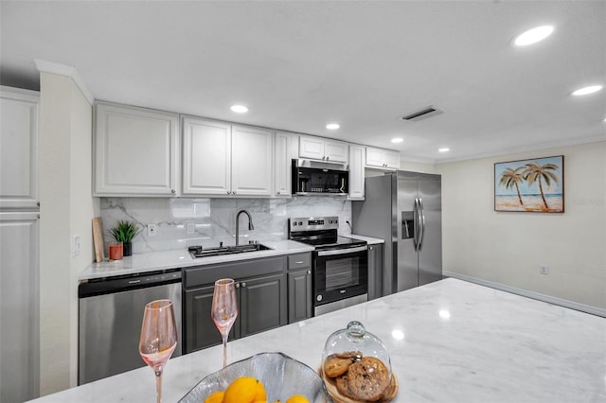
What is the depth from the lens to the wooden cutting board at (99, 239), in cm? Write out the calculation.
Opposite edges: (96, 216), (100, 262)
Physical size across the line of sight ~ 37.4 cm
Size in the image = sqrt((100 - 96)**2 + (262 - 216)**2) = 46 px
Focal length ~ 250 px
Distance = focal length * physical size / size in the image = 250 * 37.4 / 46 = 203.3 cm
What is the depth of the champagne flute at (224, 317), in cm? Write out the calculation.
Opposite edges: (224, 278), (224, 366)
Physical size across the line of sight ~ 26.5 cm
Size in the image = 366 - 278 = 88 px
Distance = focal length * physical size / size in the image = 250 * 26.5 / 88 = 75.3 cm
